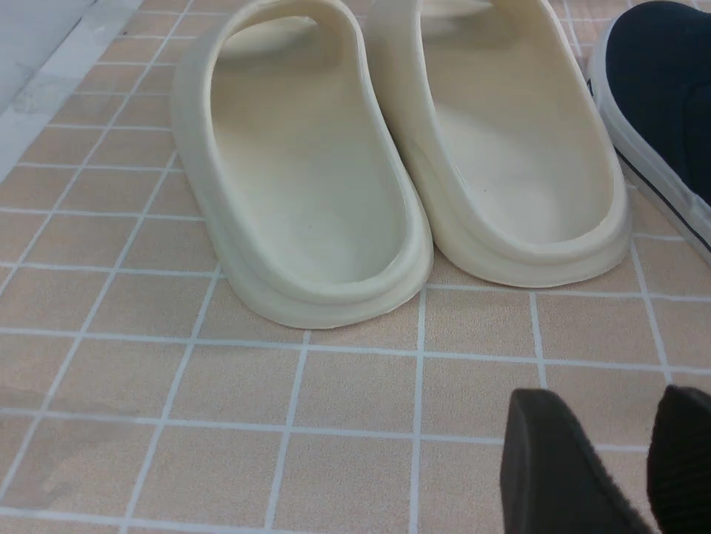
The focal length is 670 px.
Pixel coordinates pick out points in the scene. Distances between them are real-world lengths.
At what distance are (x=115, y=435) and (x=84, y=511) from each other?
3.0 centimetres

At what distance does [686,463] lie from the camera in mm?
104

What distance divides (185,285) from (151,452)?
0.284ft

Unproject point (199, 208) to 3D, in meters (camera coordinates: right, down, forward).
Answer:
(-0.075, -0.028, 0.320)

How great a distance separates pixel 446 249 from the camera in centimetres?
30.3

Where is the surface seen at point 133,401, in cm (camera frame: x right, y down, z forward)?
(-8.7, 5.3, 26.2)

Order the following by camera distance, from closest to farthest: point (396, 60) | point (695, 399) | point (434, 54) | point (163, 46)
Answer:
1. point (695, 399)
2. point (396, 60)
3. point (434, 54)
4. point (163, 46)

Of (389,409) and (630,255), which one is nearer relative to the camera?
(389,409)

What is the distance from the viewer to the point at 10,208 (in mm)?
354

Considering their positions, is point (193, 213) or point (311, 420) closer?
point (311, 420)

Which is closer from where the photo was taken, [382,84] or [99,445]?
[99,445]

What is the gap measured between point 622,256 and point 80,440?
0.236 metres

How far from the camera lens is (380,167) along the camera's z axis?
0.311 m

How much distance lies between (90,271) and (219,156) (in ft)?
0.273

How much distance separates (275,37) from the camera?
1.297 ft

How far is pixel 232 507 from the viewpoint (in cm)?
22.8

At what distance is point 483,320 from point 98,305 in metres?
0.171

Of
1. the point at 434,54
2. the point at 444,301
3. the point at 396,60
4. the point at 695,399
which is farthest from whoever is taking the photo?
the point at 434,54

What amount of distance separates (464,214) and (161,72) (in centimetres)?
26.6

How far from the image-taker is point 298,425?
0.824 feet

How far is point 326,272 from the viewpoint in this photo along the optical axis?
28.3 centimetres

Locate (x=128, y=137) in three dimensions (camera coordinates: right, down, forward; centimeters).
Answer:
(-13.5, -7.7, 39.7)

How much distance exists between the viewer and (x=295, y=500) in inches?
9.03
